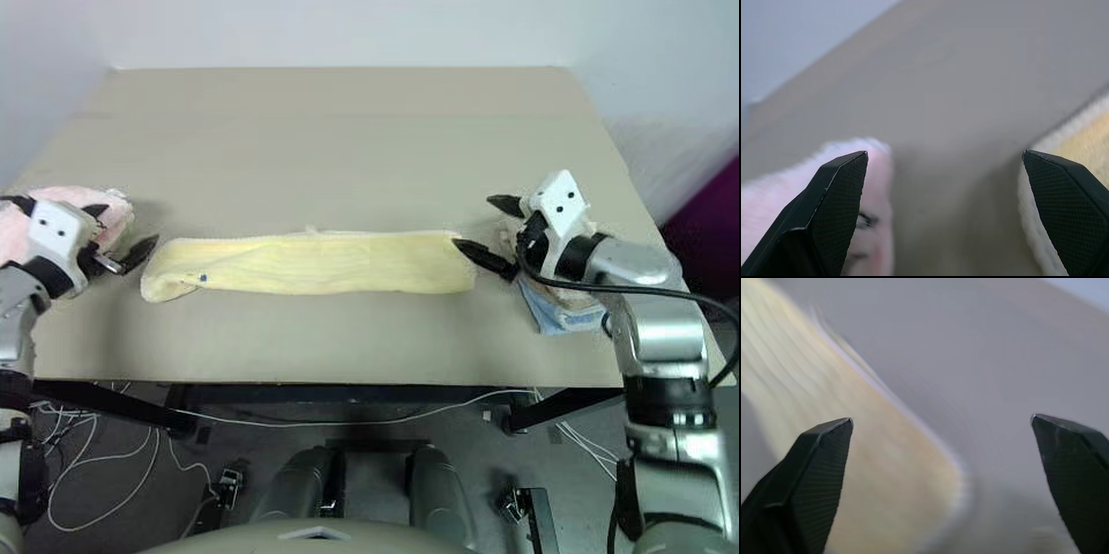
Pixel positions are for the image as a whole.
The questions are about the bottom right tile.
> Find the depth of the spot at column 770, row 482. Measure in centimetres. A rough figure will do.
About 6 centimetres
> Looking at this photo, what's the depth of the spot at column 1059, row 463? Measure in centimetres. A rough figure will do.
About 9 centimetres
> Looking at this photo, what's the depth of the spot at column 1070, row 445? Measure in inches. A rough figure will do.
About 3 inches
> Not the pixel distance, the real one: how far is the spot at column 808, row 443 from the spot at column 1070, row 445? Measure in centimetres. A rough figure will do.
About 8 centimetres
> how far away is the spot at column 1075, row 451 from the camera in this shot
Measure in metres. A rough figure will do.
About 0.08 metres
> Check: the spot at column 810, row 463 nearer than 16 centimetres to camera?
Yep
